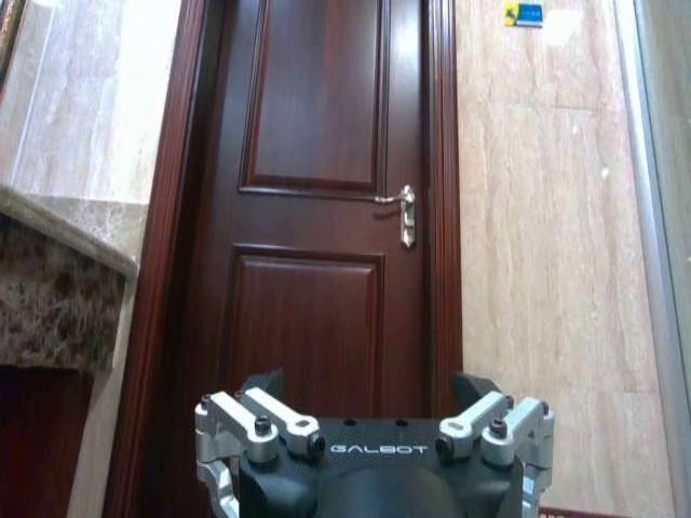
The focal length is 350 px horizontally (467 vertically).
Question: Tell me the distance from the viewpoint to the dark door at pixel 324,239. I need it in centimeters. No need to be exact.
Answer: 105

Question: Is it the spot at pixel 303,29 or the spot at pixel 298,267 that's closer to the camera?
Answer: spot at pixel 298,267

Question: please estimate depth for the spot at pixel 308,332
I need it in centimeters. No need to be exact.
Answer: 99

Question: So is the spot at pixel 457,85 further from the camera than 140cm, would you say?
Answer: no

Question: Checking: how far is the spot at pixel 56,65 from my camera right now? I need it in centimeters. No need to be exact.
Answer: 104

Question: How much more depth does the spot at pixel 570,178 have than the spot at pixel 93,290? I need it in centimeters. No need to be exact.
Answer: 21

Question: Work out how far the spot at pixel 298,267 is from the spot at pixel 570,178. I need it in centimeters. No need to be exact.
Answer: 80

